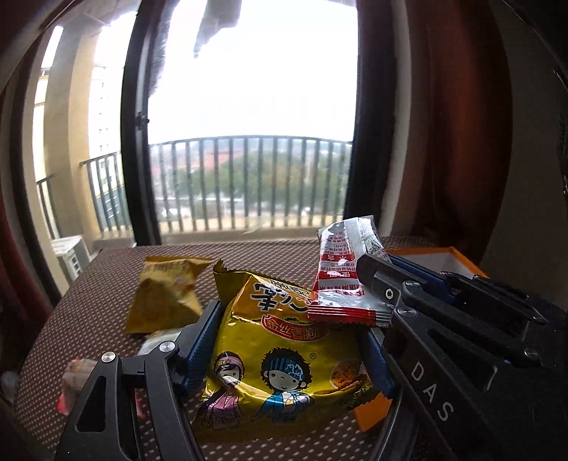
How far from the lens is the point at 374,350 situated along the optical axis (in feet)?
0.259

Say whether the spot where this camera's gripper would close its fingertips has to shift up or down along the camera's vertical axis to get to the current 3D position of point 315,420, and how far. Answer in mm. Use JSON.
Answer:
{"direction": "down", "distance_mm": 40}

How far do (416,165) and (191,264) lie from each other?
2.219 feet

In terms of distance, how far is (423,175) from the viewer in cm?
58.9

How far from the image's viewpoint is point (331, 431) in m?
0.179

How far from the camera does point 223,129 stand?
1.933 feet

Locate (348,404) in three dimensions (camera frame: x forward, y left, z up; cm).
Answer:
(7.5, -2.7, -6.9)

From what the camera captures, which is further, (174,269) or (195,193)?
(195,193)

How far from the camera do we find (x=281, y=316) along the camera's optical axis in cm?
9.2

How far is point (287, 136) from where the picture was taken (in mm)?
637

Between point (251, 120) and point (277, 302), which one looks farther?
point (251, 120)

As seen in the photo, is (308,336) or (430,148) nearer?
(308,336)

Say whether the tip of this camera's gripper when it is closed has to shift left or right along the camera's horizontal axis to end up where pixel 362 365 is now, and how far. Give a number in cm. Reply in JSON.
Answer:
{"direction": "right", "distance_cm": 3.5}

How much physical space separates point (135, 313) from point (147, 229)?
42.8cm

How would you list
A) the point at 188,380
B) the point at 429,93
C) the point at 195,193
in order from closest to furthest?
1. the point at 188,380
2. the point at 429,93
3. the point at 195,193

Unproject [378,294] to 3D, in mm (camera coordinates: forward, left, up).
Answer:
(102, -46, -25)

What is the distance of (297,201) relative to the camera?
2.482ft

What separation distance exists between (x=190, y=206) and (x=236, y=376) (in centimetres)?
71.7

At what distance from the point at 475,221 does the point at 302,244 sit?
0.533 metres

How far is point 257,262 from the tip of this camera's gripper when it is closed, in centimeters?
35.7

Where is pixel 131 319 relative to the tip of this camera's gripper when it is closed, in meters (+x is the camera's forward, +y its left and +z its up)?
(0.144, 0.251, -0.085)

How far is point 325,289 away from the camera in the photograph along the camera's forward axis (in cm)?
11.3

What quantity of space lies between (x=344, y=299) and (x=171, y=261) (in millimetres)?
321

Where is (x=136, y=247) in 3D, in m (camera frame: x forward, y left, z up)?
(0.504, 0.417, -0.005)

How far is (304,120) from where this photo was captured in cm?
61.8

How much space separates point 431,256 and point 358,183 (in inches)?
16.25

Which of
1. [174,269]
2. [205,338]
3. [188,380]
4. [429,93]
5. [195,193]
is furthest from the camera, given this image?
[195,193]
